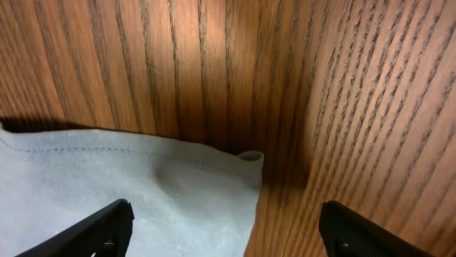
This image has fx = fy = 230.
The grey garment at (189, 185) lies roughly thirty millimetres from the fingertips.
